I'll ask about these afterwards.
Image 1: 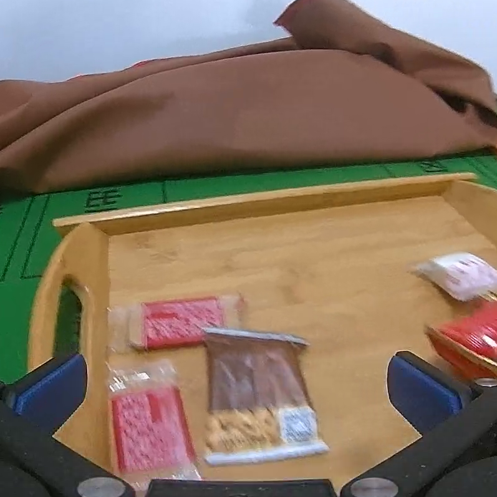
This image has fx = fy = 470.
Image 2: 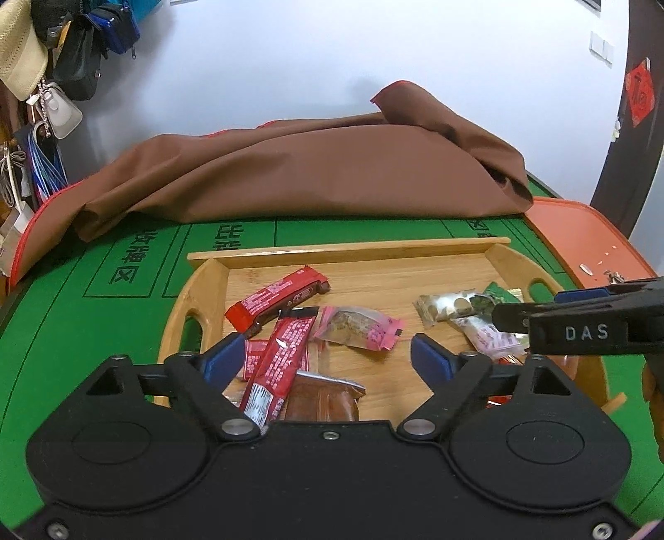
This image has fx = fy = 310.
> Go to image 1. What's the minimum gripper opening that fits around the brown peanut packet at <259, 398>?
~4.7 cm
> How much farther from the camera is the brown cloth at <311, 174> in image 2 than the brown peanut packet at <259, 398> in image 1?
17.4 cm
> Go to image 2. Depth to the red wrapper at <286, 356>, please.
~20.3 cm
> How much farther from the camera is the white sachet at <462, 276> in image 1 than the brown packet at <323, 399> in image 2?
8.3 cm
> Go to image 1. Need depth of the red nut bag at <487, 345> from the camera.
~19.9 cm
